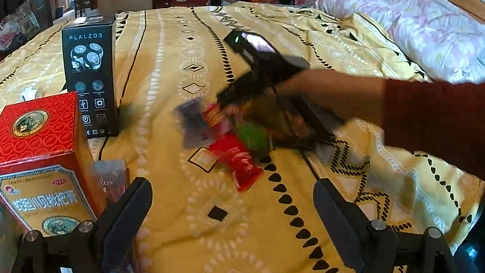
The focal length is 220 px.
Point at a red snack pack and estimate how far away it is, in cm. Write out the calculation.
Location: (230, 151)
Opposite edges: (220, 138), (252, 184)
Apparent size = sqrt((252 - 220)^2 + (184 - 138)^2) = 56 px
True size: about 8.0 cm
Depth = focal length * true size / apparent size = 220 * 8.0 / 56 = 31.4 cm
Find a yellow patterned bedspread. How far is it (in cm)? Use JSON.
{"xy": [246, 269], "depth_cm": 18.8}
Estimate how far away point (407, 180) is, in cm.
28.1
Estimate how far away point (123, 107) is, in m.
0.377
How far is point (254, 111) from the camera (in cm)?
33.2
